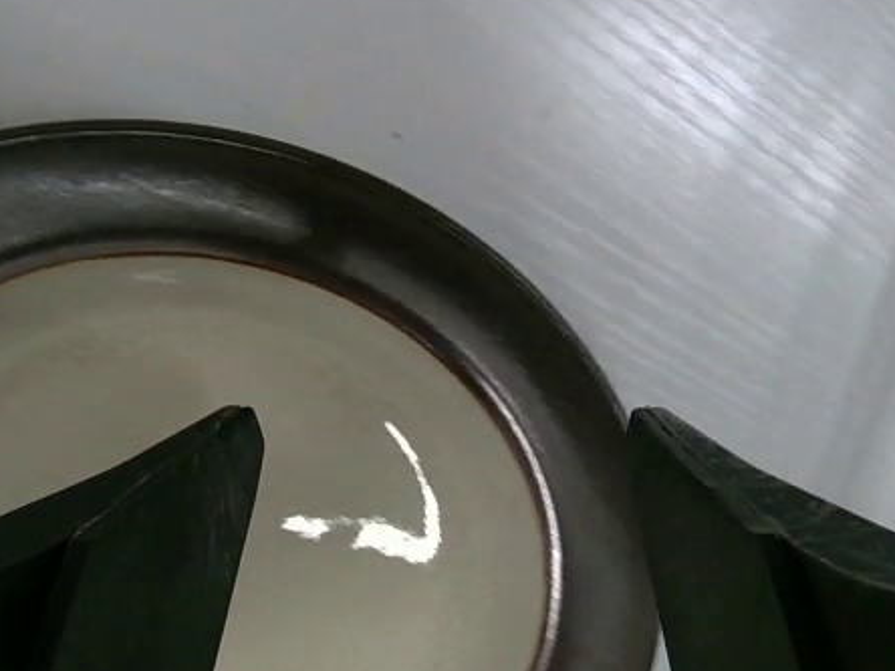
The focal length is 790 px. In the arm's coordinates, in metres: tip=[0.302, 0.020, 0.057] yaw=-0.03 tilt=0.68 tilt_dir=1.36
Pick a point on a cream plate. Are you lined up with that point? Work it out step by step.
Cream plate: pixel (388, 621)
Going straight down, the gripper lands at: (425, 372)
Gap right in the picture ≈ -0.010 m
Gap up in the picture ≈ -0.071 m
Picture right, in the arm's axes = (cos(yaw), sin(yaw)) = (cos(-0.03), sin(-0.03)) = (1.000, -0.030)
Picture up, in the arm's axes = (-sin(yaw), cos(yaw)) = (0.030, 1.000)
Move = gap right * picture right + gap up * picture up = -0.010 * (1.000, -0.030) + (-0.071) * (0.030, 1.000) = (-0.012, -0.071) m
Target = tip + move = (0.302, 0.020) + (-0.012, -0.071) = (0.290, -0.051) m
Length of the move = sqrt((-0.012)^2 + (-0.071)^2) = 0.072 m
Lined up (within 0.02 m)? 0.072 >= 0.02, so no
